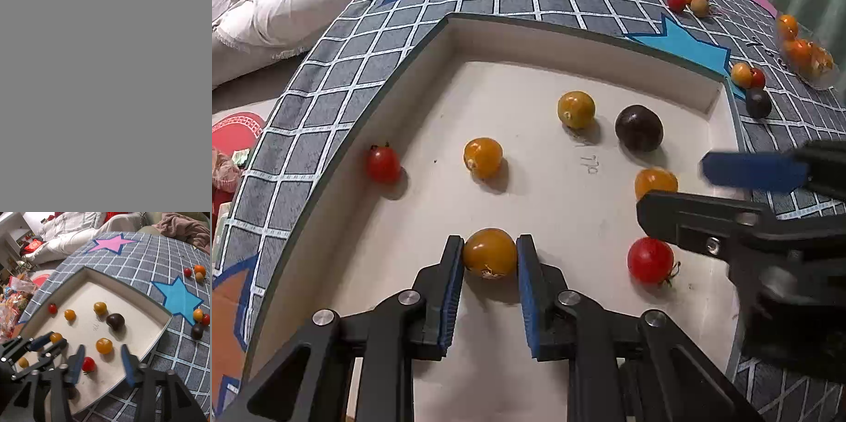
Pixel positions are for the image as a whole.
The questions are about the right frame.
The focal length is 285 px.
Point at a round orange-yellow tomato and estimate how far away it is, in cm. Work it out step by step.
Location: (489, 253)
Endpoints: (490, 228), (490, 279)
Size in the image = 279 - 228 = 51 px
Real size ~ 2.1 cm
Depth = focal length * real size / size in the image = 285 * 2.1 / 51 = 11.7 cm
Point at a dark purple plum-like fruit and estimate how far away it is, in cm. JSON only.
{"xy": [639, 128], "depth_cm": 13.7}
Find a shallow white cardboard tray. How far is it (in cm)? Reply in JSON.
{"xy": [534, 49], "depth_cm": 18.8}
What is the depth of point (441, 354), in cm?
6.5
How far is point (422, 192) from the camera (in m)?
0.153
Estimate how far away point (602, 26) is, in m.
0.221
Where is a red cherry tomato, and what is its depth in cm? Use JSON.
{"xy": [649, 260], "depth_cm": 10.4}
